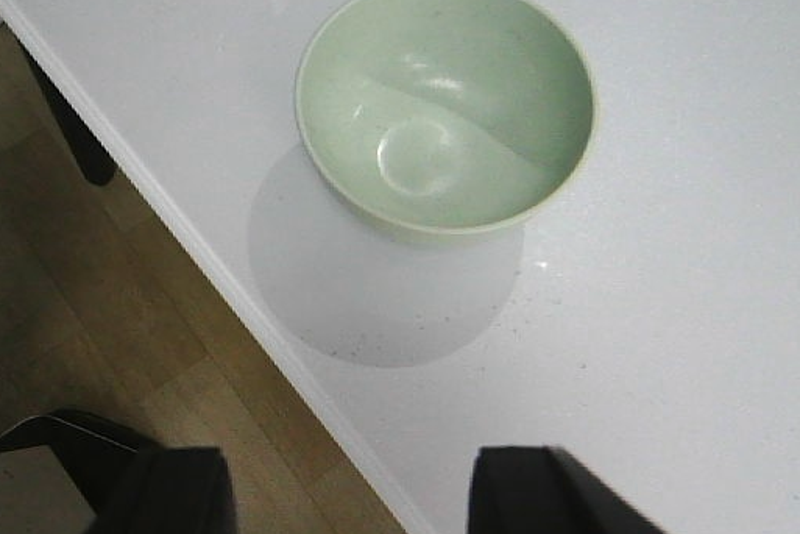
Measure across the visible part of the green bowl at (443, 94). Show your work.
Actual span: about 12.5 cm
Opposite edges: (345, 6), (540, 202)
Span in the image = sqrt((540 - 345)^2 + (202 - 6)^2) = 276 px
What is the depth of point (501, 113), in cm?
38.3
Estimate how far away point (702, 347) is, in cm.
37.0
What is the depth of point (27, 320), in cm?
120.4
